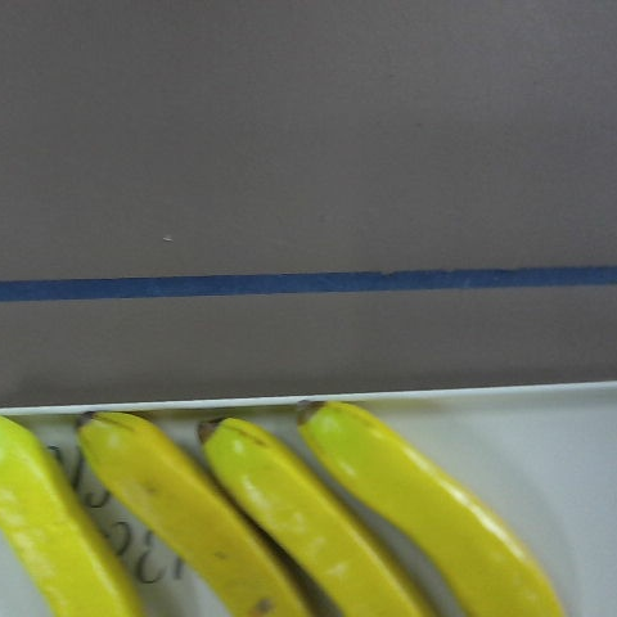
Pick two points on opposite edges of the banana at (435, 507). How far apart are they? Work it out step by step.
Actual size ≈ 3.2 cm
Opposite edges: (407, 535), (460, 484)
Size in the image = √((460 - 407)² + (535 - 484)²) = 74 px
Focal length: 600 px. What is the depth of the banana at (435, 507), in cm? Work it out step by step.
Distance from the camera = focal length × actual size / size in the image = 600 × 3.2 / 74 = 25.9 cm
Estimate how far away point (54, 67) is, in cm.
30.1
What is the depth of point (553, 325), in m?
0.299
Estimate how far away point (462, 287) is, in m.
0.299
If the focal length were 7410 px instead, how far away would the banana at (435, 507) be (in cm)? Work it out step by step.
Distance from the camera = focal length × actual size / size in the image = 7410 × 3.2 / 74 = 320.4 cm
